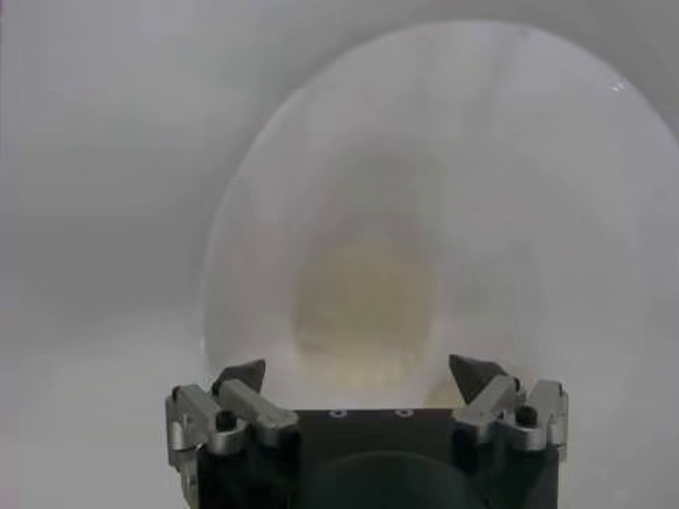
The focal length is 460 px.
### Could you estimate how far pixel <203, 316> is from the camera?
roughly 9.1 inches

### Tell me how far it is between the plate at <309, 208> and pixel <253, 165>.
roughly 1.5 inches

### i need the depth for the plate at <309, 208>
roughly 9.8 inches

### Tell me the distance from the camera to pixel <315, 94>.
roughly 9.1 inches

### Estimate the camera's range to pixel <253, 165>.
roughly 9.2 inches

### Report the depth value at pixel <82, 38>.
roughly 9.1 inches

